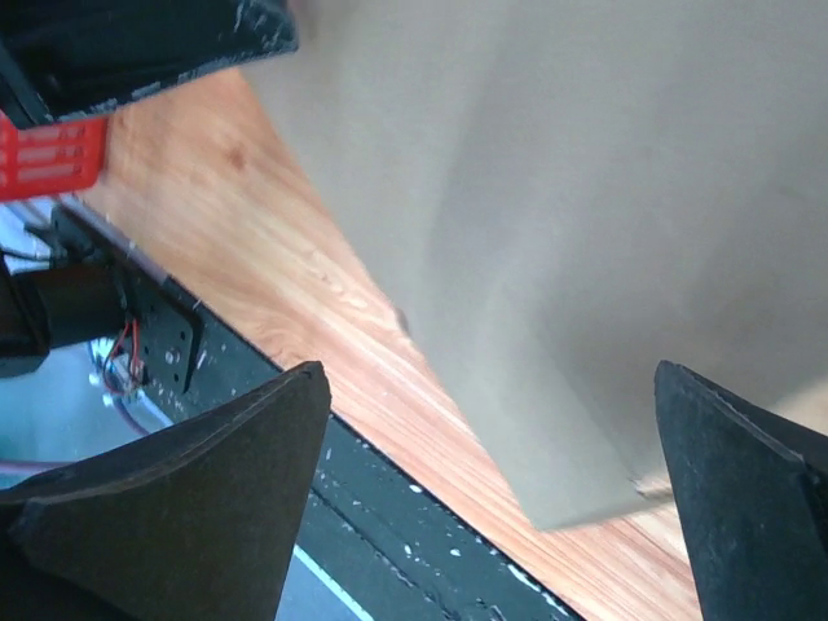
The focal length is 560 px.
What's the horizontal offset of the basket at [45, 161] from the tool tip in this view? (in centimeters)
About 31.1 centimeters left.

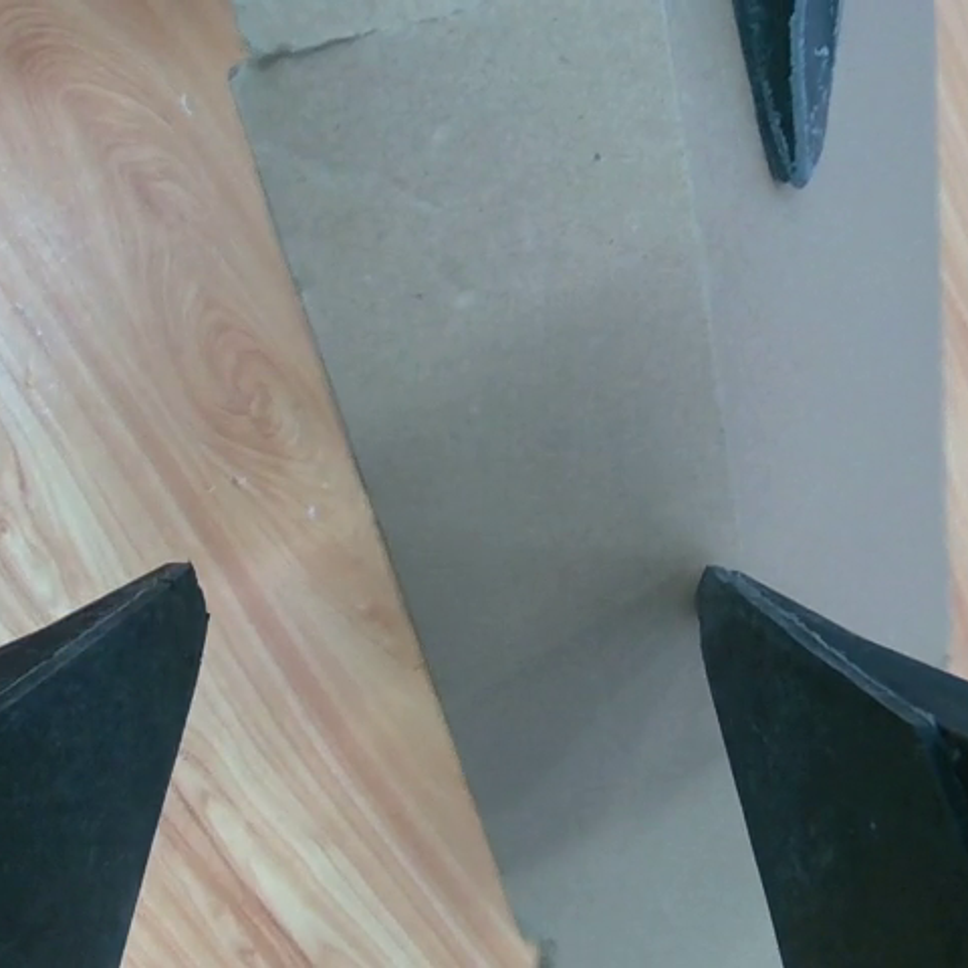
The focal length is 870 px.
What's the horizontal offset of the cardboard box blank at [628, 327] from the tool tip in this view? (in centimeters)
About 3.2 centimeters right.

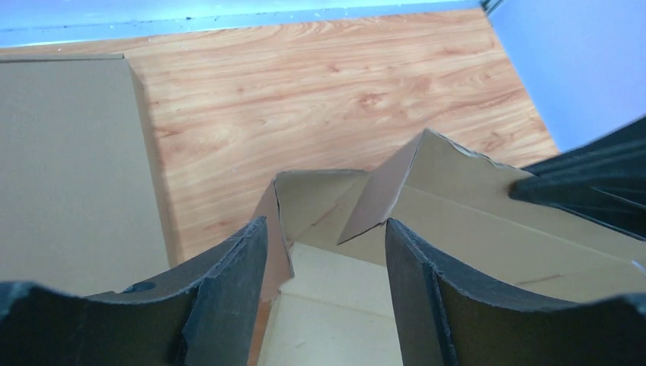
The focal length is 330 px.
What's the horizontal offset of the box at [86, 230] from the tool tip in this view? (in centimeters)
About 20.7 centimeters left.

